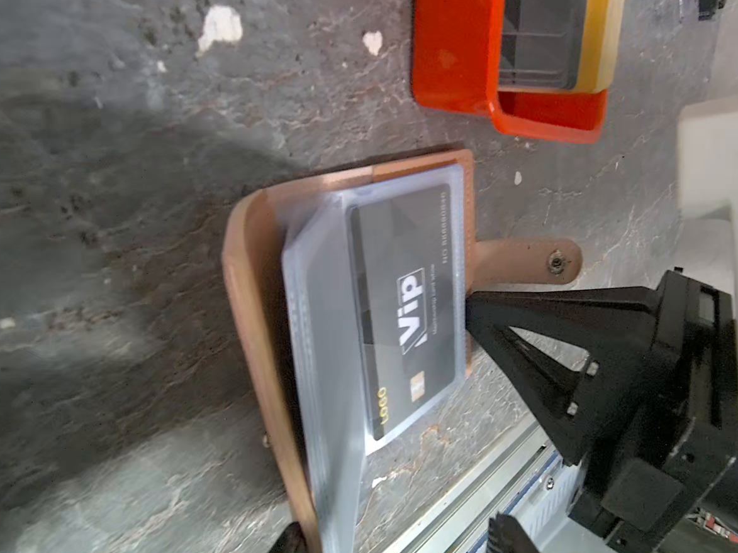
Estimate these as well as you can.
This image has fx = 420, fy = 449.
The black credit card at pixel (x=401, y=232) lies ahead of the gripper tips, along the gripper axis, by 8.8 centimeters.
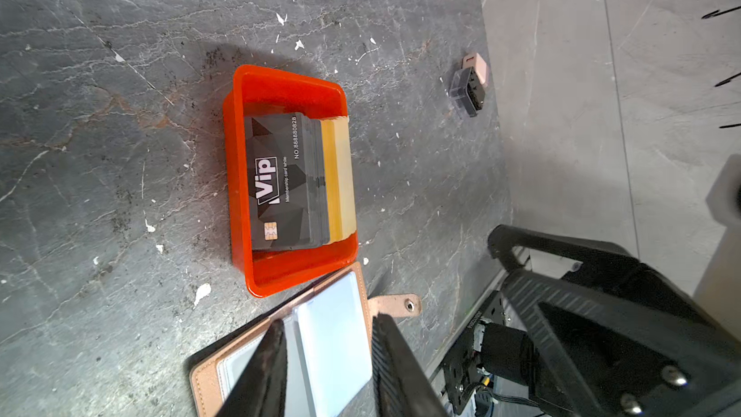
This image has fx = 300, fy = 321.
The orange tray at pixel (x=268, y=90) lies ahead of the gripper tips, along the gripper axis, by 15.1 centimeters.
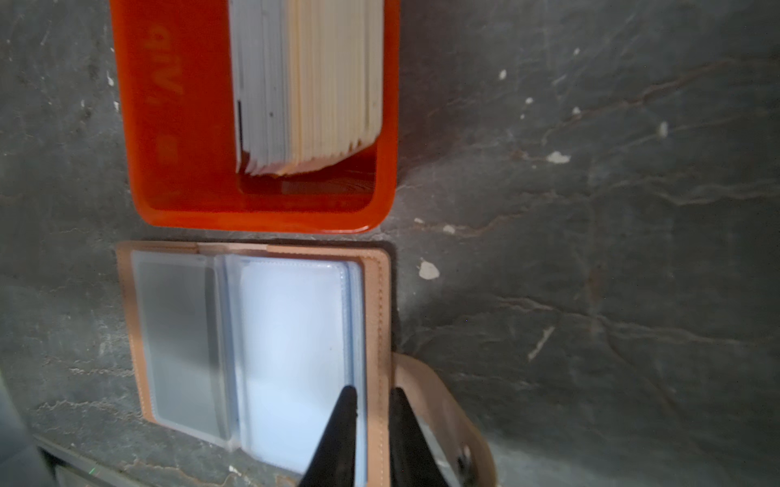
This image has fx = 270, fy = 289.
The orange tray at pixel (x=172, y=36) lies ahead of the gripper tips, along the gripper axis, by 5.6 centimeters.
